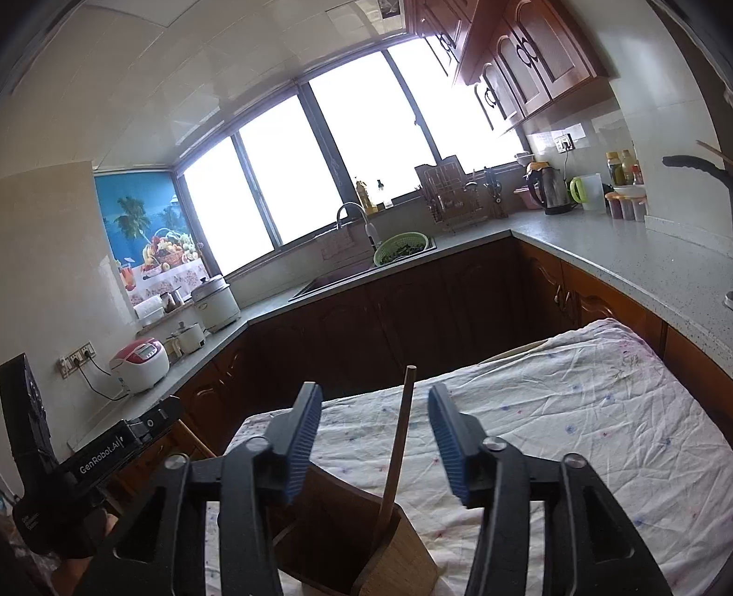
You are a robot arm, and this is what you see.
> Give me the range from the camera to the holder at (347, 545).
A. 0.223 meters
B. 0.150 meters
B
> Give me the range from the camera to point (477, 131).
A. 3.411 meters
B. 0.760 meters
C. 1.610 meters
C
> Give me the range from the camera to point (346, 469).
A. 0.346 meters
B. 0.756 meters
A
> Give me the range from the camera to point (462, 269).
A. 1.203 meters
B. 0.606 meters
A
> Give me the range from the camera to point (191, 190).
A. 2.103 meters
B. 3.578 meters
A
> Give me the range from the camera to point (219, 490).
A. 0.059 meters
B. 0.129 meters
A
